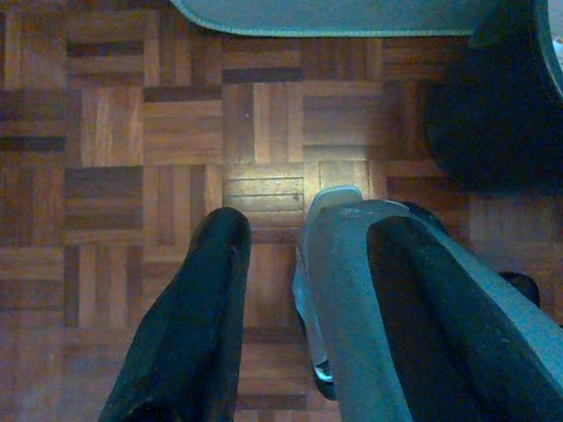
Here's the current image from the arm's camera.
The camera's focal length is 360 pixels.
How do the surface at column 259, row 294 and the surface at column 220, row 251 compare, which is closer to the camera? -> The surface at column 220, row 251.
Tell me if the surface at column 238, row 246 is nearer to the camera than 4 cm. Reply YES or NO. -> NO.
distance from the surface at column 465, row 286 to the surface at column 259, row 294? -> 50.6 cm.
the surface at column 465, row 286 or the surface at column 215, row 214 nearer to camera -> The surface at column 465, row 286.
Depth reading at the surface at column 171, row 187? -> 56.6 cm.
At what distance from the camera does the surface at column 413, row 186 appear? -> 56.2 cm.
Give an estimate of the distance between the surface at column 215, row 214 and the surface at column 413, row 186. -> 51.8 cm.
